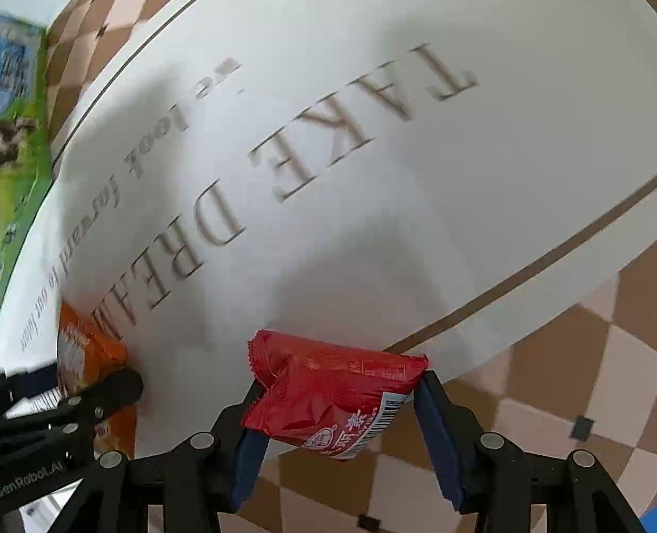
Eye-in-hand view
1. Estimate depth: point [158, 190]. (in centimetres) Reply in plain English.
Looks like 16.0 cm.
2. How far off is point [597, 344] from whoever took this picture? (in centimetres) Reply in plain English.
I'd estimate 11.5 cm.
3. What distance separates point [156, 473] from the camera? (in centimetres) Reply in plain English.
Roughly 6.5 cm.
